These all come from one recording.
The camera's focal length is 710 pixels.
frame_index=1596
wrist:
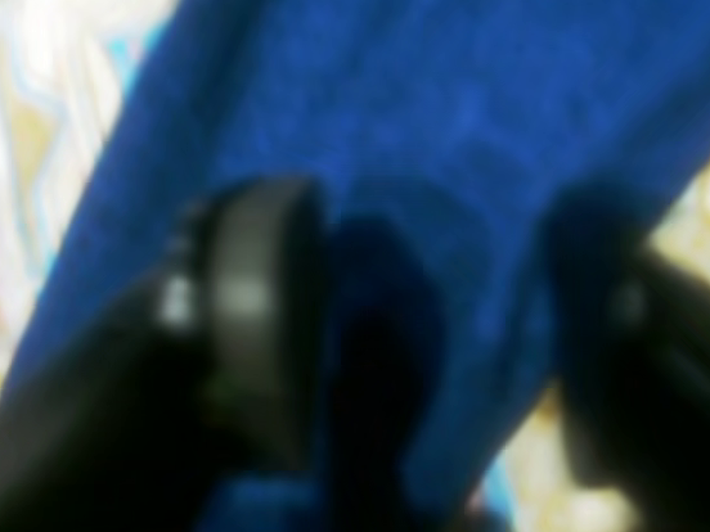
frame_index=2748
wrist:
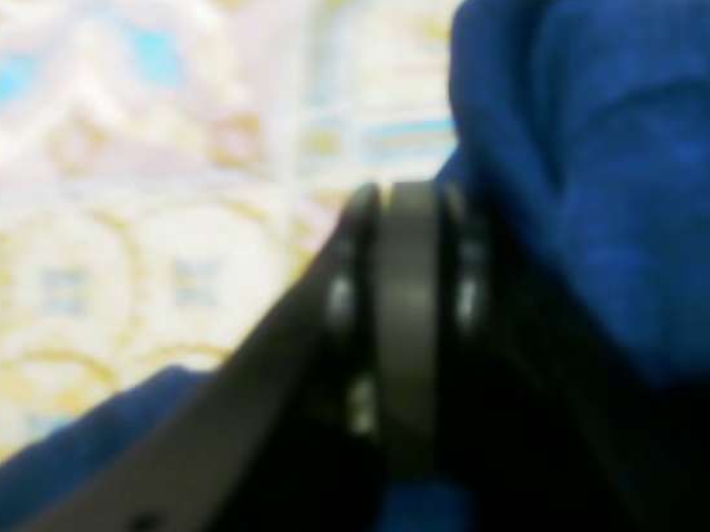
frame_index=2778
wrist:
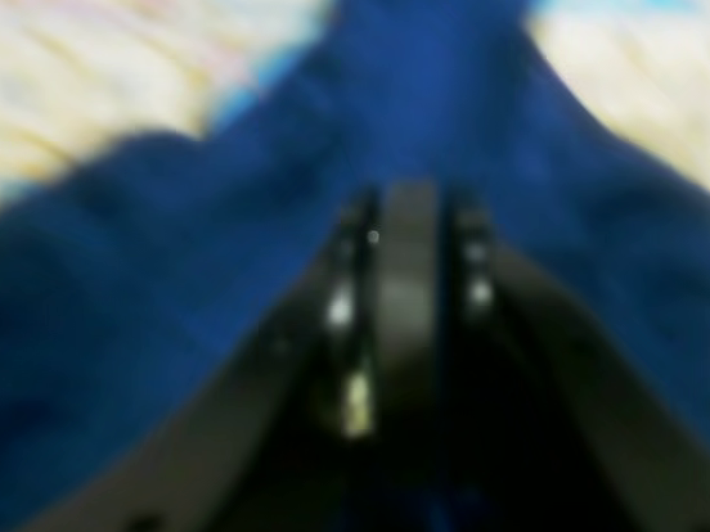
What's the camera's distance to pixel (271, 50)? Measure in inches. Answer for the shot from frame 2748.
About 5 inches.
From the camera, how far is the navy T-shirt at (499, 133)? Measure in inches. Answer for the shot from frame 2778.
8 inches, roughly.
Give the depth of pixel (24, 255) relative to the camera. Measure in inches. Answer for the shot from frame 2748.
6 inches from the camera.
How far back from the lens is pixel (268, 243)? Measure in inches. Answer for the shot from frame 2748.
Approximately 5 inches.
